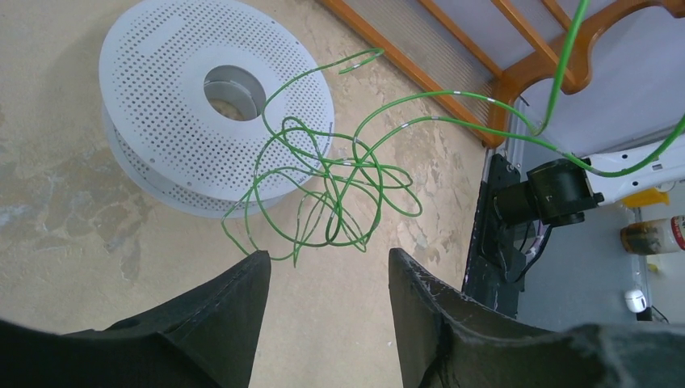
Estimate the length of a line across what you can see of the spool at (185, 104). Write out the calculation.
True size ≈ 20.0 cm
Opposite edges: (115, 157), (285, 30)
Apparent size = √((285 - 115)² + (157 - 30)²) = 212 px
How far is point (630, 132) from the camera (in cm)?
70.6
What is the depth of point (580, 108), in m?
0.70
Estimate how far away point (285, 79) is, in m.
0.34
